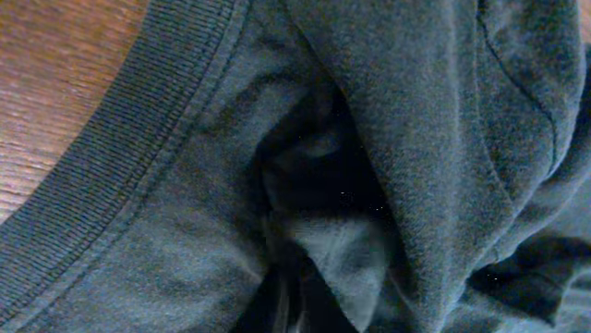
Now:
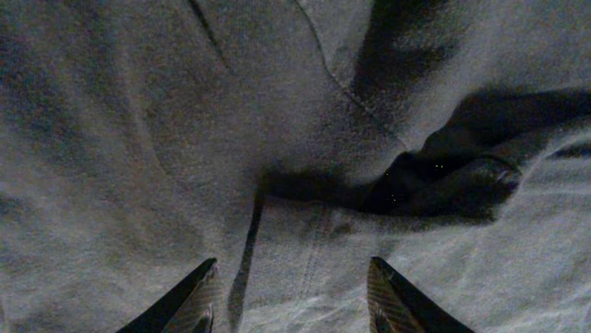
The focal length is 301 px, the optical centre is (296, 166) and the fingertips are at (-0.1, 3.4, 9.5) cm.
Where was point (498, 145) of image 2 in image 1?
[539, 268]
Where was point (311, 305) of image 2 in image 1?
out of view
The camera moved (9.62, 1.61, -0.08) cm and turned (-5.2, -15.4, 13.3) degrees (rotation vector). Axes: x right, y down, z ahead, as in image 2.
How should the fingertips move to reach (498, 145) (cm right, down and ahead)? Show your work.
In image 1: (539, 268)
Lens distortion: small
Without the rotation = (539, 268) rotated by (5.2, 15.4, -13.3) degrees = (728, 180)
Shift in x = 728 - 498 = 230 px
Pixels from centre = 728 - 296 = 432 px
Depth = (focal length × move right - pixels from centre × move ahead) / shift = (301 × 9.62 - 432 × (-0.08)) / 230 = (2895.62 - (-34.56)) / 230 = 2930.18 / 230 = 12.7 cm
Right of the camera = (x - centre x) × depth / focal length = (498 - 296) × 12.7 / 301 = 8.5 cm
Down from the camera = (y - centre y) × depth / focal length = (145 - 166) × 12.7 / 301 = -0.9 cm
Offset = (right, down, depth) - fingertips = (8.5, -0.9, 12.7) - (-0.1, 3.4, 9.5) = (8.6, -4.3, 3.2) cm
Would the fingertips close on that exact spot? no
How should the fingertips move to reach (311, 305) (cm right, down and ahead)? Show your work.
In image 1: out of view, so can't triangulate
Depth ≈ 13.1 cm
Right of the camera = (x - centre x) × depth / focal length = (311 - 296) × 13.1 / 301 = 0.7 cm
Down from the camera = (y - centre y) × depth / focal length = (305 - 166) × 13.1 / 301 = 6.0 cm
Offset = (right, down, depth) - fingertips = (0.7, 6.0, 13.1) - (-0.1, 3.4, 9.5) = (0.8, 2.6, 3.6) cm
Would the fingertips close on that exact spot? no
